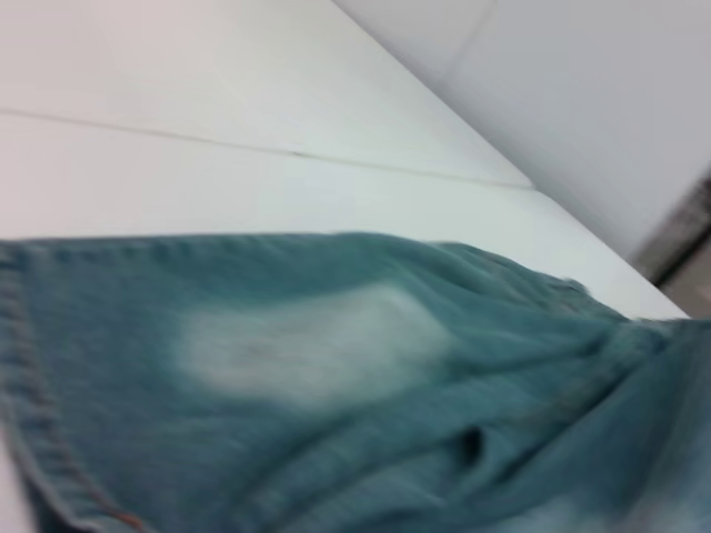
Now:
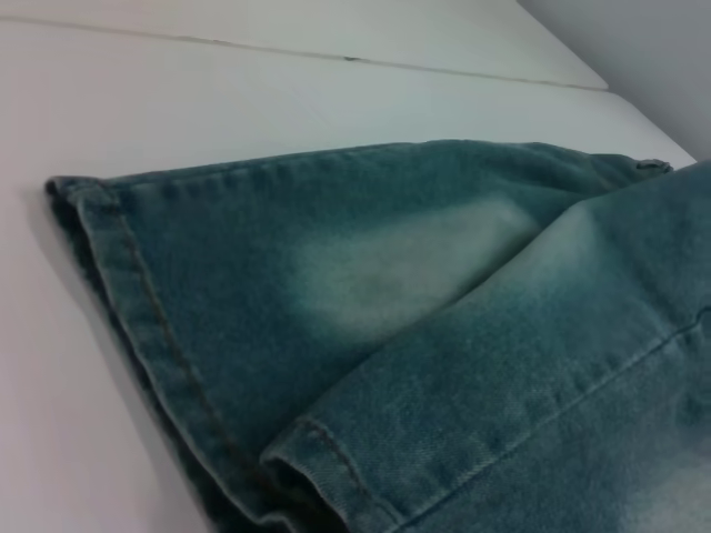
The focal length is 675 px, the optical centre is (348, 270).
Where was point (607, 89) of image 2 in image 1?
[532, 187]
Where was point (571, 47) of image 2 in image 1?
[504, 152]
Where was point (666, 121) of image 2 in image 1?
[587, 218]
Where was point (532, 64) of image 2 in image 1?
[467, 166]
